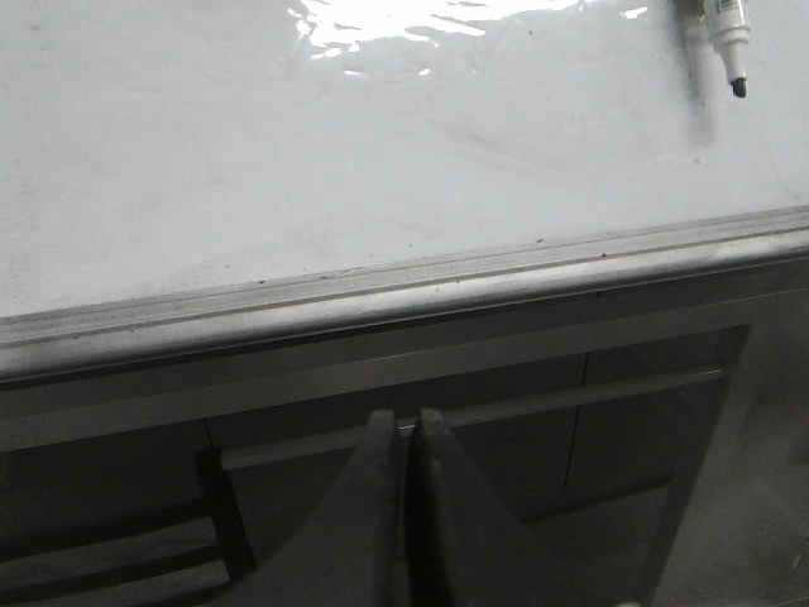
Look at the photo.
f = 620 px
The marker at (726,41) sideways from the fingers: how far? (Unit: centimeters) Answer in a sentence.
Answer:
The left/right displacement of the marker at (726,41) relative to the tool tip is 13.5 centimeters to the right.
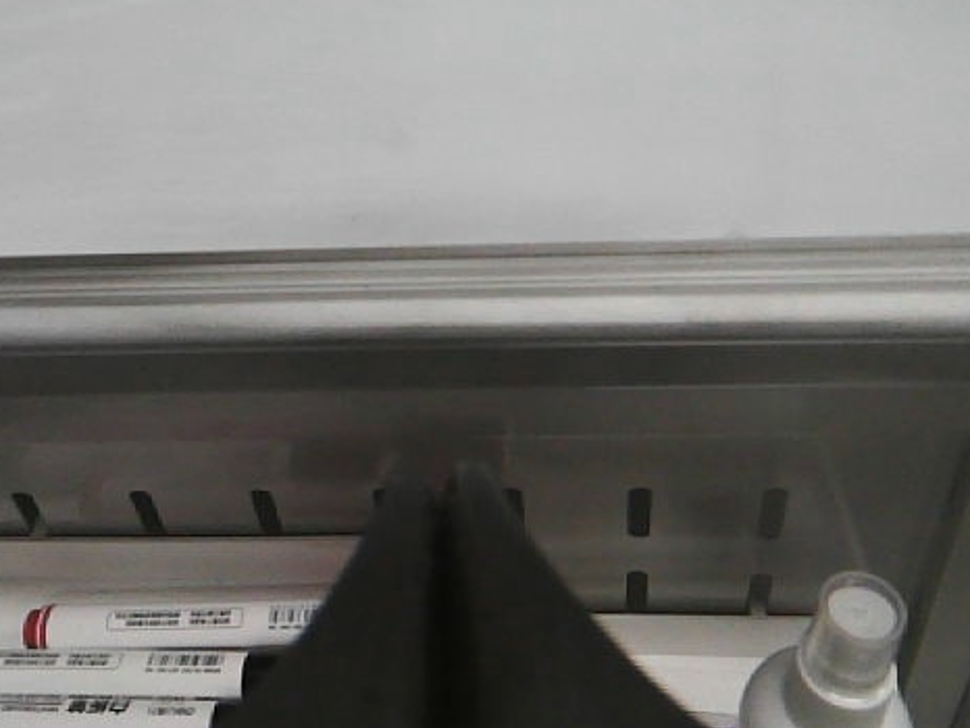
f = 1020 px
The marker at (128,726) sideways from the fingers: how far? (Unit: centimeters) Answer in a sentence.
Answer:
The left/right displacement of the marker at (128,726) relative to the tool tip is 9.1 centimeters to the left.
